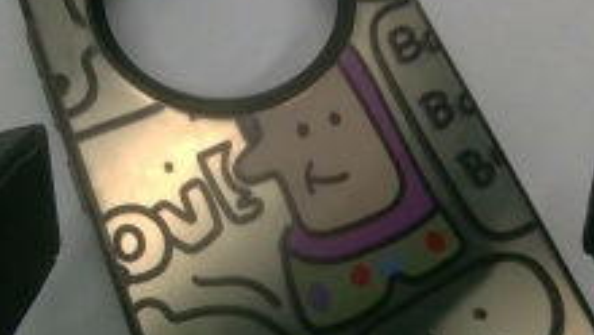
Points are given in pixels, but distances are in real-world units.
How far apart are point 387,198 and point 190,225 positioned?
0.04 metres

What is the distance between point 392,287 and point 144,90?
60mm

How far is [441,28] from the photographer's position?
0.14 meters

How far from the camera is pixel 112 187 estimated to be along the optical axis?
0.11 meters

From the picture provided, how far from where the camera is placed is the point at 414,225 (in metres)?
0.11

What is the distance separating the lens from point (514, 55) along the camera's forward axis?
142 mm

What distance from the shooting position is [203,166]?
0.11 meters

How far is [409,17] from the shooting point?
12.6 cm

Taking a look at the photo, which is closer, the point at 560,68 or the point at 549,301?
the point at 549,301

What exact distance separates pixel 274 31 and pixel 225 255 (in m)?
0.06

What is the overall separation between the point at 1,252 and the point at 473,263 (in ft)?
0.27

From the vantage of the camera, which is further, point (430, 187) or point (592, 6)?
point (592, 6)

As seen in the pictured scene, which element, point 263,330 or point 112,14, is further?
point 112,14

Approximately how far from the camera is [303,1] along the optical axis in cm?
13.7

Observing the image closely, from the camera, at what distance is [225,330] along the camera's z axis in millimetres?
104

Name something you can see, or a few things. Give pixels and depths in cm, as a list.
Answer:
- phone case [298,179]: 11.3 cm

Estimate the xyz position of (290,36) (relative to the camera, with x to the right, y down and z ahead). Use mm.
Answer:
(-2, -31, 134)

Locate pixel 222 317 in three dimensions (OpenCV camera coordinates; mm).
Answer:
(-13, 26, 104)
